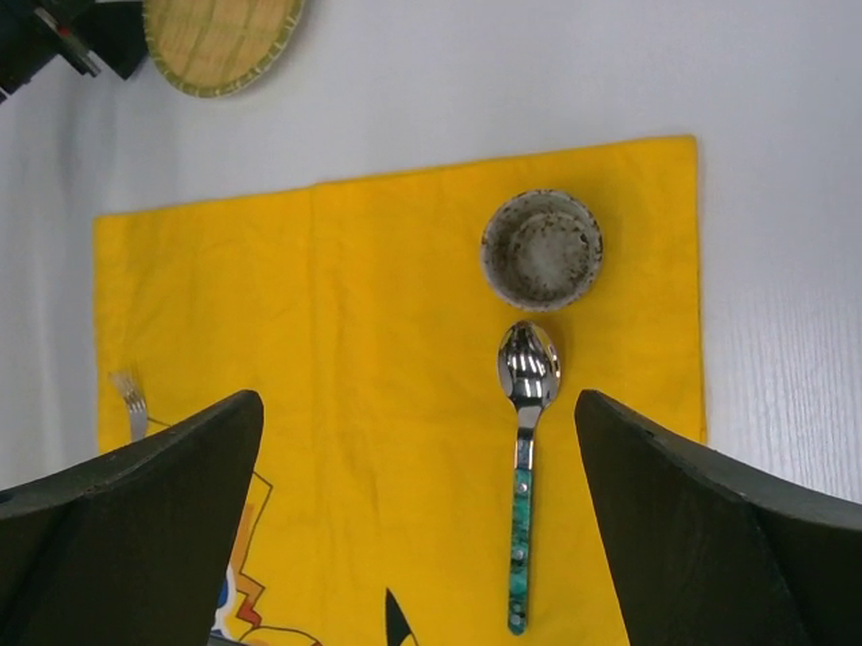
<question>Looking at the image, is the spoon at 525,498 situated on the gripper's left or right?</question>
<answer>right</answer>
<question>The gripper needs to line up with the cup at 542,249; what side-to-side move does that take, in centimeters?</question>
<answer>right by 7.6 cm</answer>
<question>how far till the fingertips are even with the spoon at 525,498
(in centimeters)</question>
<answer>5.5 cm</answer>
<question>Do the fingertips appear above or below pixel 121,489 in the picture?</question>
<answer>above</answer>
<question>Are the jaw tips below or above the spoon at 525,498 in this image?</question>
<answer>above</answer>
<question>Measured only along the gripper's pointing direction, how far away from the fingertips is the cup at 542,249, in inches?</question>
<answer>6.9 in</answer>
